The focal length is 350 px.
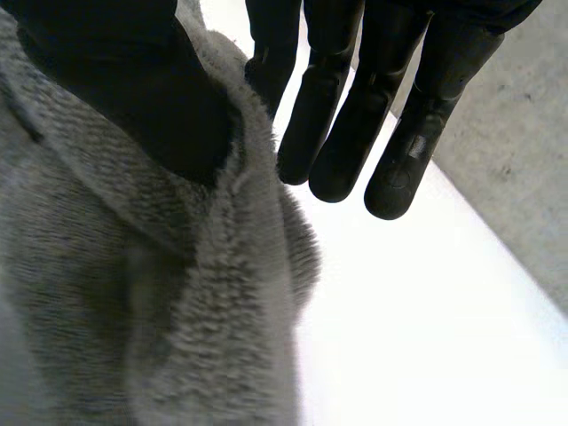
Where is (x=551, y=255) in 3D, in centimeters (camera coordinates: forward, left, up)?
(54.7, -42.8, -7.1)

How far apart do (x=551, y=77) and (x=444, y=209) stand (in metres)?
0.248

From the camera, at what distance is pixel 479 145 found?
58.4 centimetres

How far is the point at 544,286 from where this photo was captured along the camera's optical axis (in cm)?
55.8

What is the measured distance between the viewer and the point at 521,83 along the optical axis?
0.535 meters

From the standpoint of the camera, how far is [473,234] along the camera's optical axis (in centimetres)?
53.8

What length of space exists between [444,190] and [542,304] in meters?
0.226

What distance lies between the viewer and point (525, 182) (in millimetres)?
551

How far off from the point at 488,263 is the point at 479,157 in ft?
0.607

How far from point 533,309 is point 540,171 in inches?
8.26

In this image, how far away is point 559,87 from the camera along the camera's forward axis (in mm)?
507

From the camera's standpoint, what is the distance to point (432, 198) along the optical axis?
0.535 m

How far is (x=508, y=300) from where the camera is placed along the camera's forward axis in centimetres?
48.3

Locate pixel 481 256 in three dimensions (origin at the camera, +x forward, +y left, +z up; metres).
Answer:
(0.514, -0.297, -0.068)

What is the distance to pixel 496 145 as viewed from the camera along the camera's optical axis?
1.865ft

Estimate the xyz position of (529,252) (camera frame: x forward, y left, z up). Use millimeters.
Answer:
(565, -405, -69)

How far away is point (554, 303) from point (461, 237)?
206 mm
